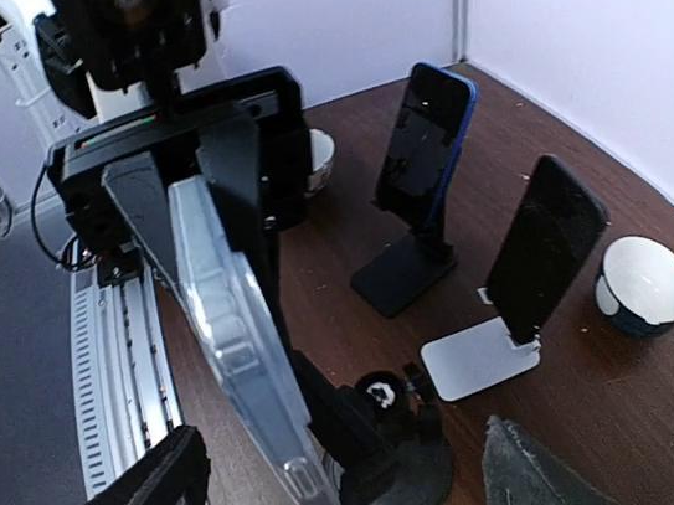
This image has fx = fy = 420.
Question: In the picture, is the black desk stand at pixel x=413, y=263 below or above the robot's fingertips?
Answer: In the picture, the black desk stand at pixel x=413, y=263 is above the robot's fingertips.

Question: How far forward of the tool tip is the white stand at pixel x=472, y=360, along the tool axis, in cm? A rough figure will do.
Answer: It's 24 cm.

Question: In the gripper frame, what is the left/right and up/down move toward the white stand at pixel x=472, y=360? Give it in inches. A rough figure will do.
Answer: It's 5 in right and 7 in down.

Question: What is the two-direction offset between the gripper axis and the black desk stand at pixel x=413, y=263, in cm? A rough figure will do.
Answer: Go 8 cm right and 14 cm down.

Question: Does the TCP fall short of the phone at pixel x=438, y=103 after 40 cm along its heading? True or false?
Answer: false

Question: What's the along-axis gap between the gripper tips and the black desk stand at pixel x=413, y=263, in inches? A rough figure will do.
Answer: About 14 in, forward only.

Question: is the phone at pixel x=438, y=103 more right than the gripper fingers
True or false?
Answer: true

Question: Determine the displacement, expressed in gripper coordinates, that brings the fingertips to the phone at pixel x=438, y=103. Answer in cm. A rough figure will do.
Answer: Go 8 cm right, 4 cm up and 30 cm forward.

